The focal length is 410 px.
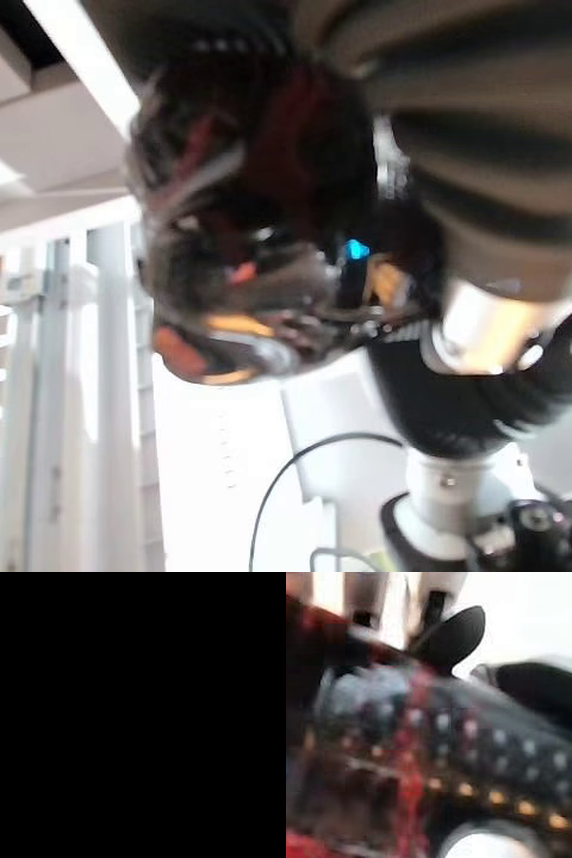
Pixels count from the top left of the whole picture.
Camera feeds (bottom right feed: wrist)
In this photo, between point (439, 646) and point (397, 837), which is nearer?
point (397, 837)

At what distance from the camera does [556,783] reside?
0.386 feet

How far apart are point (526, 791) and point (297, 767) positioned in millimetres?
58

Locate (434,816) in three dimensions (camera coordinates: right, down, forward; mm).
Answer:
(1, 25, 107)

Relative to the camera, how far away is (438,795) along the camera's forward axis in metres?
0.11

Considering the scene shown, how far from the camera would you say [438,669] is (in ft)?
0.38

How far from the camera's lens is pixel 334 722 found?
98 mm

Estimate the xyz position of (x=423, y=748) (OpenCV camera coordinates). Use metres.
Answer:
(-0.001, 0.008, 0.105)

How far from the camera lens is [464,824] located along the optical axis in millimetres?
109

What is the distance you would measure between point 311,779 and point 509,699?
0.06m

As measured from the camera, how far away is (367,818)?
10.3 centimetres

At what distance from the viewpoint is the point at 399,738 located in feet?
0.34

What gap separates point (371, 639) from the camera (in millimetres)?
113

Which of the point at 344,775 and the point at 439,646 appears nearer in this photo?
the point at 344,775

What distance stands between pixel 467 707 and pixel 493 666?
0.120 feet

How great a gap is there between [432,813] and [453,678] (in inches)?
1.39
